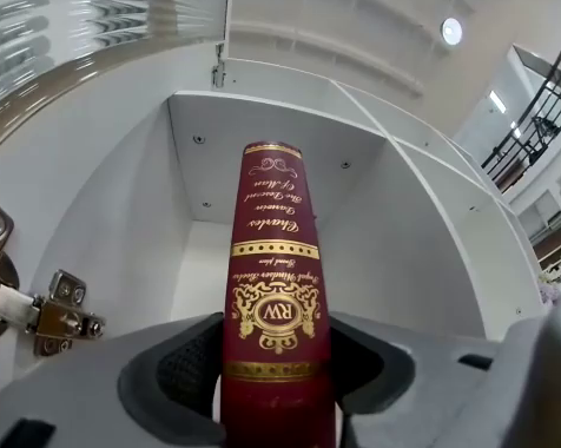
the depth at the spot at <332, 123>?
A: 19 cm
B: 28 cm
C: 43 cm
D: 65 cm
A
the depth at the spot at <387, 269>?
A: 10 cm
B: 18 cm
B
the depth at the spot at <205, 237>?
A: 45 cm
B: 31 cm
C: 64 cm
B
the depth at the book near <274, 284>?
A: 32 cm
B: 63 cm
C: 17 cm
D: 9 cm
D
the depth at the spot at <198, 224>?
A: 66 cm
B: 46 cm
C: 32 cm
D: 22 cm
C
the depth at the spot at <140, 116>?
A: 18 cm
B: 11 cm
B
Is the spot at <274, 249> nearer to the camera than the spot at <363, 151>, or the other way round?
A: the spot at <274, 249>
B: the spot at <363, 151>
A
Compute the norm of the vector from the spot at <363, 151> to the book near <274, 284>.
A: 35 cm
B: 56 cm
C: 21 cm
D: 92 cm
C
